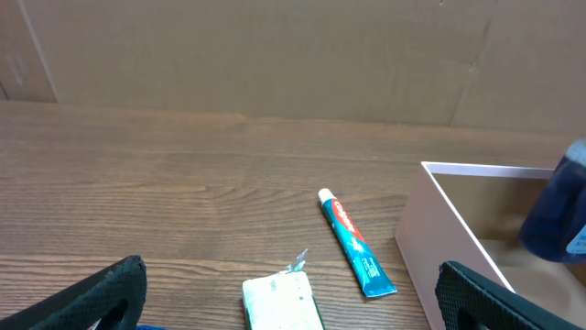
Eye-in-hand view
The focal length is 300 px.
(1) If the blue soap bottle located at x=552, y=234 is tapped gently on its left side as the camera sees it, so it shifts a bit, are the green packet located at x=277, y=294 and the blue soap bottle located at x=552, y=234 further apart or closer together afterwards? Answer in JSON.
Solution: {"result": "further apart"}
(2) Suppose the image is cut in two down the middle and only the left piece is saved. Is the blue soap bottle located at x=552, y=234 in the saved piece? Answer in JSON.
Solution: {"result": "no"}
